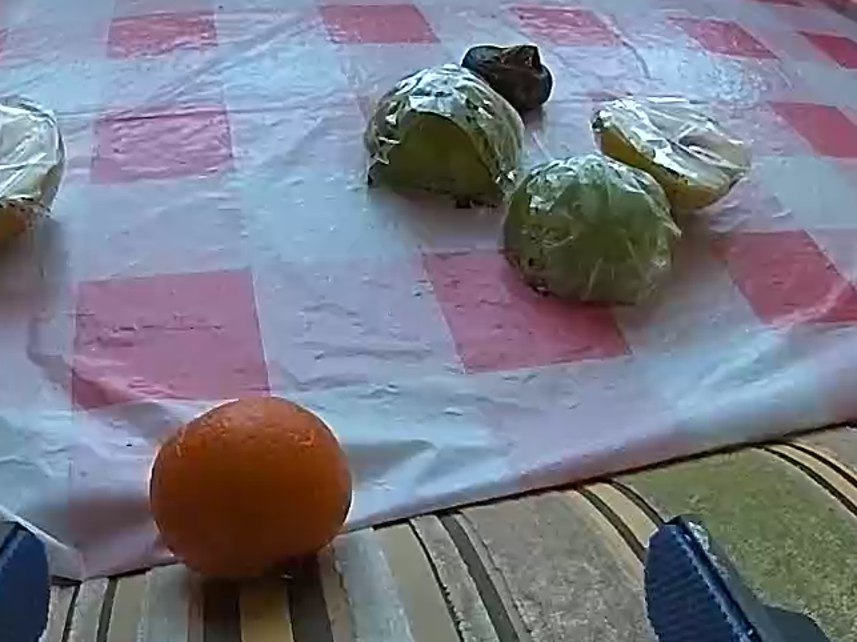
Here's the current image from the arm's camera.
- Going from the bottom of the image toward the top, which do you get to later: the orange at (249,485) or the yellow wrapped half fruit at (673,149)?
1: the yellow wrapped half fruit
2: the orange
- 1
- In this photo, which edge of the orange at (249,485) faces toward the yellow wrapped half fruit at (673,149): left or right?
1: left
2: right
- 2
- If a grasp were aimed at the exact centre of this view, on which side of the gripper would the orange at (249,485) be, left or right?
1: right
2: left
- 2
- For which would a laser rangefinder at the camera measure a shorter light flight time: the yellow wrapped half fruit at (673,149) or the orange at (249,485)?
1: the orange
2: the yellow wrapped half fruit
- 1
